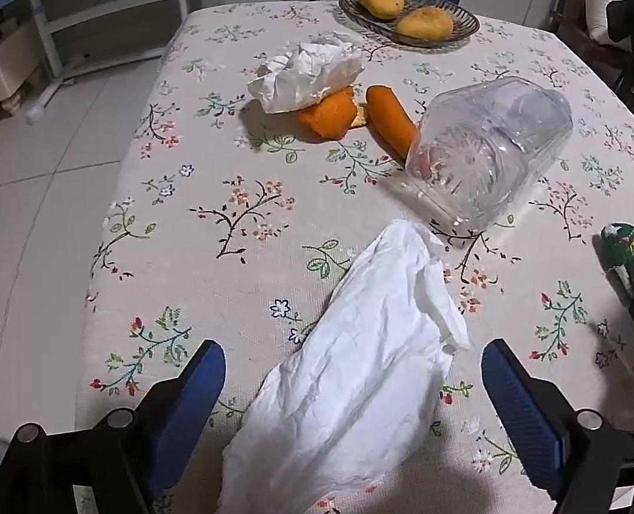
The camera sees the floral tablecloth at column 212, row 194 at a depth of 19.1 cm.
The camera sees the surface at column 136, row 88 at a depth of 100.3 cm.
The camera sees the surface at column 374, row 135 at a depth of 22.3 cm.
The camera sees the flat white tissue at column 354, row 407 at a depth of 12.7 cm.
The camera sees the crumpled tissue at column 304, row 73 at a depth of 18.4 cm.
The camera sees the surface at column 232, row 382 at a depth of 13.8 cm.
